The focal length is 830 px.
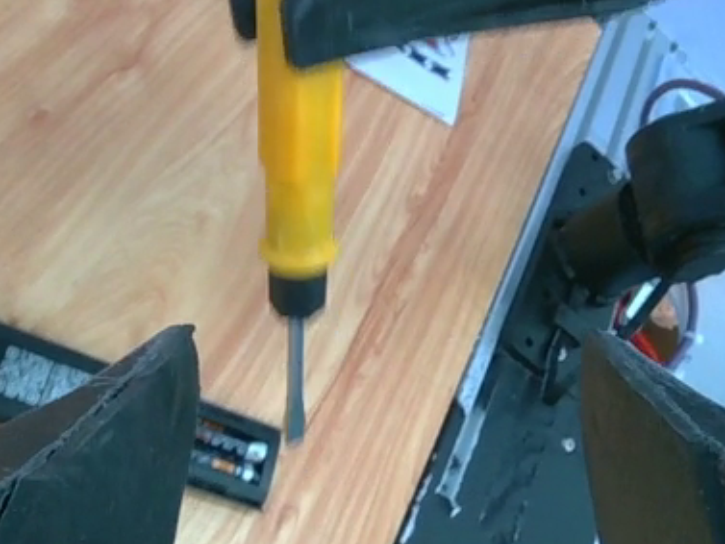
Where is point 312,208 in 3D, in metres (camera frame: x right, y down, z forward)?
(-0.011, -0.014, 0.179)

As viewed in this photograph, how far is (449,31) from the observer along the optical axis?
0.547ft

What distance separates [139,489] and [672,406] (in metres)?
0.072

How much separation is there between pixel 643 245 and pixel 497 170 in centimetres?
11.5

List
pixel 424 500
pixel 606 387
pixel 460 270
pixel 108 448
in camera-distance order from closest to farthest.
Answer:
pixel 108 448 → pixel 606 387 → pixel 424 500 → pixel 460 270

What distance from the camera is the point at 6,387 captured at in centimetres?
33.3

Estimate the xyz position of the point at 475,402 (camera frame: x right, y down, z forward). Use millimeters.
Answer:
(65, 75, 476)

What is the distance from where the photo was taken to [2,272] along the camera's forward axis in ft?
1.193

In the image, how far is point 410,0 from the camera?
0.521 ft

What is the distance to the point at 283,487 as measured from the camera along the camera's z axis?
0.397 meters

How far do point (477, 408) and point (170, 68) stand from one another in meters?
0.254

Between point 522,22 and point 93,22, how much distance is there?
322mm

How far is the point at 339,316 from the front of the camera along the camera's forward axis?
1.474ft

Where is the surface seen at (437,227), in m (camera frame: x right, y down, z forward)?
(0.047, -0.027, 0.512)

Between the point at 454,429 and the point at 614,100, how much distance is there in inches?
13.56

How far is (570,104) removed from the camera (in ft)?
2.088

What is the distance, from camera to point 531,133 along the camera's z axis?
597 millimetres

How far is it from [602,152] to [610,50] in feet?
0.380

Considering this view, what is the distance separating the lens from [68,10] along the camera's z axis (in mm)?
426

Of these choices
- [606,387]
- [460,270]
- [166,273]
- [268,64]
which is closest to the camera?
[606,387]

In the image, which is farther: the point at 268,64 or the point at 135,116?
the point at 135,116

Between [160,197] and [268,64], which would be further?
[160,197]

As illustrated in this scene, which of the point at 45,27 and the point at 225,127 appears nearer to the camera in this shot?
the point at 45,27
